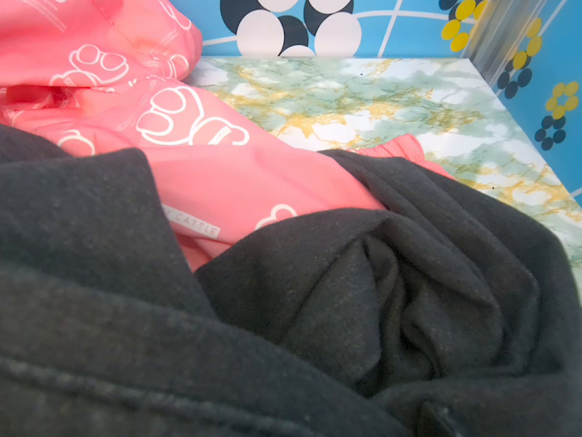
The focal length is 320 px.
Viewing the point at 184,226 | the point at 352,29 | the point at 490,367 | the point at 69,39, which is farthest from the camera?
the point at 352,29

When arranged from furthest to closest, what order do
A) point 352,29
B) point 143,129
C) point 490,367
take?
point 352,29 → point 143,129 → point 490,367

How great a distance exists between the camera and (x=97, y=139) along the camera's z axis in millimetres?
169

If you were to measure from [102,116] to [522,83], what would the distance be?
0.435 meters

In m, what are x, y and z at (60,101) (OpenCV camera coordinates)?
(-0.162, -0.077, 0.213)

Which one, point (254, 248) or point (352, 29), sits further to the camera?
point (352, 29)

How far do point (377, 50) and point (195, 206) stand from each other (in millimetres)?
358

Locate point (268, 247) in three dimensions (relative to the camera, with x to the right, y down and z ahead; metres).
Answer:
(-0.010, 0.011, 0.132)

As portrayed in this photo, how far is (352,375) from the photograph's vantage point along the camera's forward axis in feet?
0.341

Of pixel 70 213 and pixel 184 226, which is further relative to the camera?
pixel 184 226

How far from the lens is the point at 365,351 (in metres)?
0.108

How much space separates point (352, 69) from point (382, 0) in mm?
86

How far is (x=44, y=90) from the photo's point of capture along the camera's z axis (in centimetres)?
20.7

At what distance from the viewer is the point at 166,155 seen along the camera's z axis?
0.158m

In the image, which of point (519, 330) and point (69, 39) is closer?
point (519, 330)

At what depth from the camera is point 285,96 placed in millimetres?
316

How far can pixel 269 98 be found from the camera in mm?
312

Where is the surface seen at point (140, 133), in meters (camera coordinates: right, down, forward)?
(-0.084, -0.044, 0.172)

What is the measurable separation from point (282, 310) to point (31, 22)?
9.36 inches

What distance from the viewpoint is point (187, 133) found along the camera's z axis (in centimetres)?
17.3

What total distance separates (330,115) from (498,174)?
0.146m

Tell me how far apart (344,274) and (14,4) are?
0.827 ft

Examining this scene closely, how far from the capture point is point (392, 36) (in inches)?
15.82
